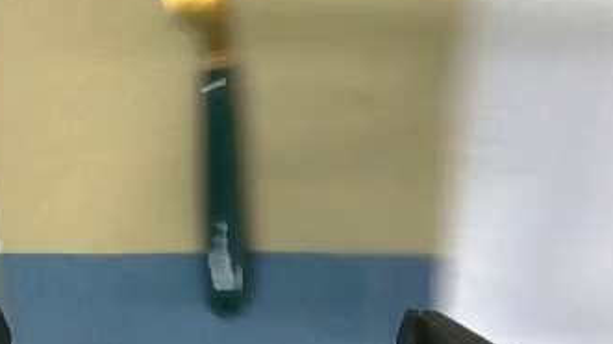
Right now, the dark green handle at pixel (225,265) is 93 millimetres from the gripper tips.
